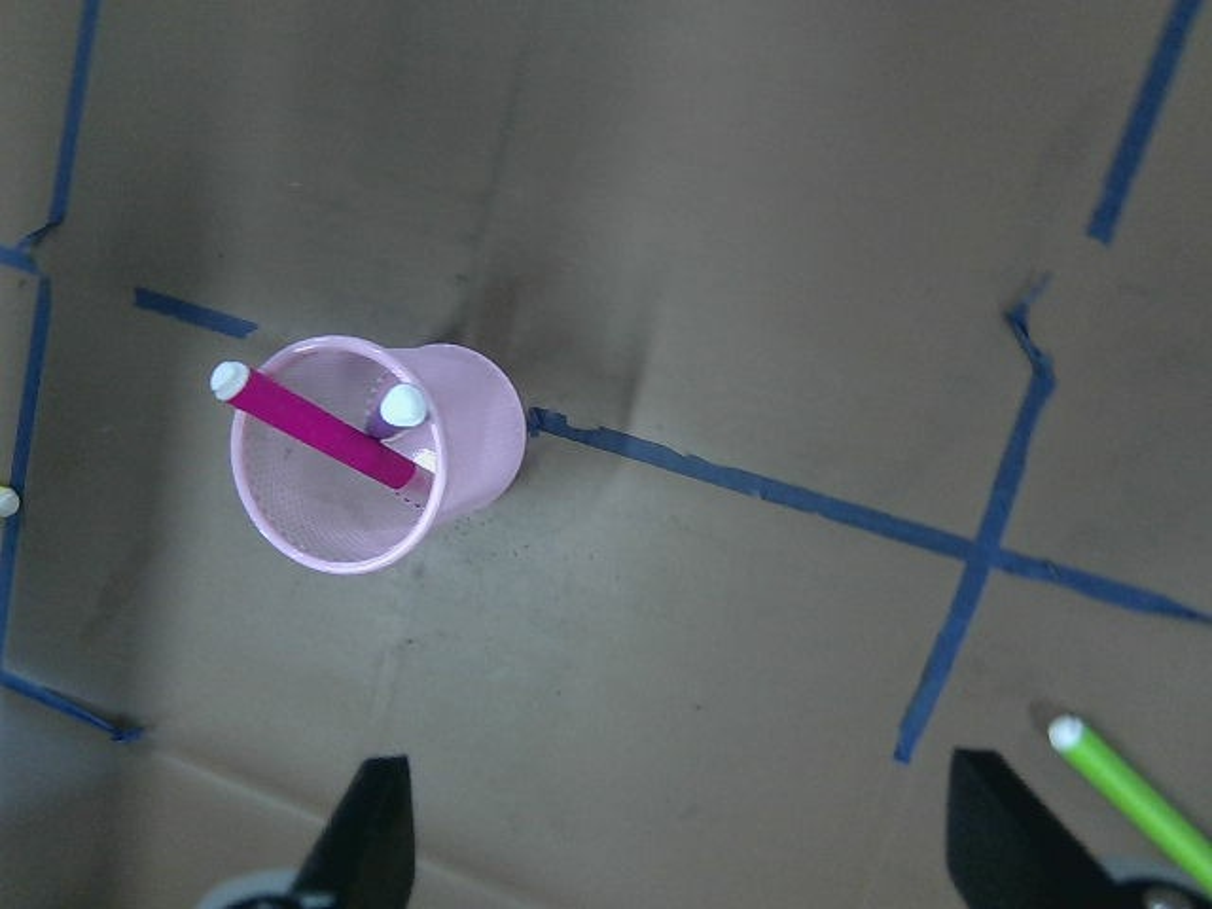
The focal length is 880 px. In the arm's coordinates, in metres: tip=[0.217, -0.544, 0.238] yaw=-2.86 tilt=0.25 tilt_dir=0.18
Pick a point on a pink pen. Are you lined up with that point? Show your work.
Pink pen: pixel (241, 387)
Going straight down, the gripper lands at: (769, 548)
Gap right in the image ≈ -0.176 m
Gap up in the image ≈ 0.075 m
Image right, in the arm's axes = (cos(yaw), sin(yaw)) = (cos(-2.86), sin(-2.86)) = (-0.961, -0.278)
Image up, in the arm's axes = (-sin(yaw), cos(yaw)) = (0.278, -0.961)
Move = gap right * image right + gap up * image up = -0.176 * (-0.961, -0.278) + 0.075 * (0.278, -0.961) = (0.190, -0.023) m
New position = tip + move = (0.217, -0.544) + (0.190, -0.023) = (0.407, -0.567) m
Distance to move = sqrt(0.190^2 + (-0.023)^2) = 0.191 m
Lined up (within 0.02 m)? 0.191 >= 0.02, so no
